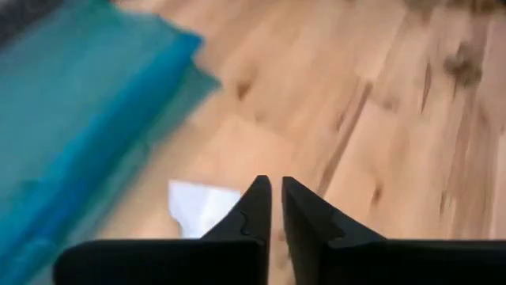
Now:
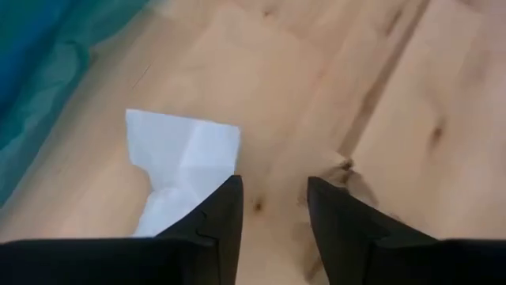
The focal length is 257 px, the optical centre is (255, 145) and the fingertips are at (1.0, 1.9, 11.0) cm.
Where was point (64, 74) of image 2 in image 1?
[136, 160]
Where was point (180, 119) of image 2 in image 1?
[203, 187]
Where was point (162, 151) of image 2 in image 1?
[191, 209]
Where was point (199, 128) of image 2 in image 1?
[215, 193]
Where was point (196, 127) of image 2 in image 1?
[213, 192]
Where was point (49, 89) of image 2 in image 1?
[126, 170]
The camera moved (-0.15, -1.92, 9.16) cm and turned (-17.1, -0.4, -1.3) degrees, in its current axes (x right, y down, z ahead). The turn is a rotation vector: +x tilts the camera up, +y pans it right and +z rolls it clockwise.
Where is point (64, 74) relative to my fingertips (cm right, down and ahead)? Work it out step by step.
In image 1: (136, 160)
Lens distortion: small
Corrected for the turn = (136, 160) rotated by (17.1, 0.4, 1.3) degrees = (135, 79)
Shift in x = 135 - 64 = 71 px
Pixels from centre = 135 - 255 = -120 px
Depth = (focal length * move right - pixels from centre * move ahead) / shift = (257 * (-0.15) - (-120) * 9.16) / 71 = (-38.55 - (-1099.2)) / 71 = 1060.65 / 71 = 14.9 cm
Right of the camera = (x - centre x) * depth / focal length = (64 - 255) * 14.9 / 257 = -11.1 cm
Down from the camera = (y - centre y) * depth / focal length = (74 - 145) * 14.9 / 257 = -4.1 cm
Offset = (right, down, depth) - fingertips = (-11.1, -4.1, 14.9) - (1.0, 1.9, 11.0) = (-12.1, -6.0, 3.9) cm
Would the fingertips close on that exact spot? no
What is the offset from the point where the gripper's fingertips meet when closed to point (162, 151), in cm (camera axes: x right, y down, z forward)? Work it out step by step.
In image 1: (191, 209)
Lens distortion: small
Corrected for the turn = (191, 209) rotated by (17.1, 0.4, 1.3) degrees = (194, 130)
Shift in x = 194 - 162 = 32 px
Pixels from centre = 194 - 255 = -61 px
Depth = (focal length * move right - pixels from centre * move ahead) / shift = (257 * (-0.15) - (-61) * 9.16) / 32 = (-38.55 - (-558.76)) / 32 = 520.21 / 32 = 16.3 cm
Right of the camera = (x - centre x) * depth / focal length = (162 - 255) * 16.3 / 257 = -5.9 cm
Down from the camera = (y - centre y) * depth / focal length = (151 - 145) * 16.3 / 257 = 0.4 cm
Offset = (right, down, depth) - fingertips = (-5.9, 0.4, 16.3) - (1.0, 1.9, 11.0) = (-6.9, -1.5, 5.3) cm
Would the fingertips close on that exact spot? no
